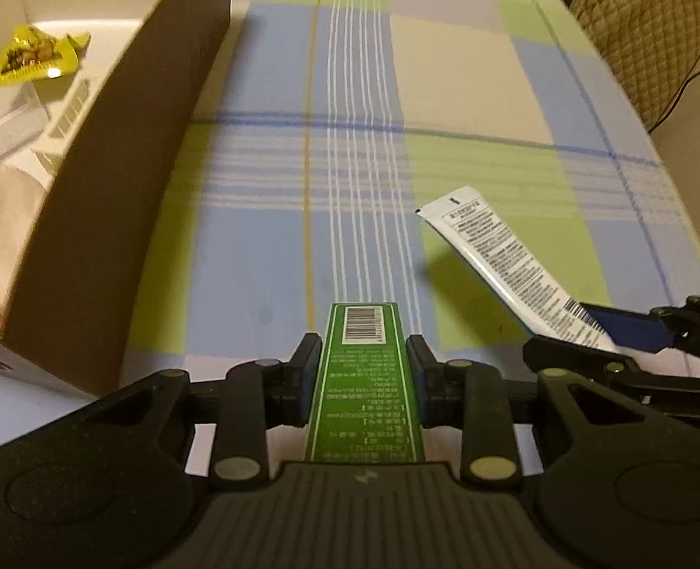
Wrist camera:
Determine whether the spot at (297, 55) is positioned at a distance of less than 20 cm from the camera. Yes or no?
no
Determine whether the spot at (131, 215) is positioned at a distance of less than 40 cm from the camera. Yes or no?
yes
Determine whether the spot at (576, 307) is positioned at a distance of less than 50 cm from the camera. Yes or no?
yes
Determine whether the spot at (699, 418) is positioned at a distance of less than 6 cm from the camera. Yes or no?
no
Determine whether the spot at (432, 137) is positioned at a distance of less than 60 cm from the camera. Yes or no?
yes
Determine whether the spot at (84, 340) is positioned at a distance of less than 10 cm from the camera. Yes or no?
no
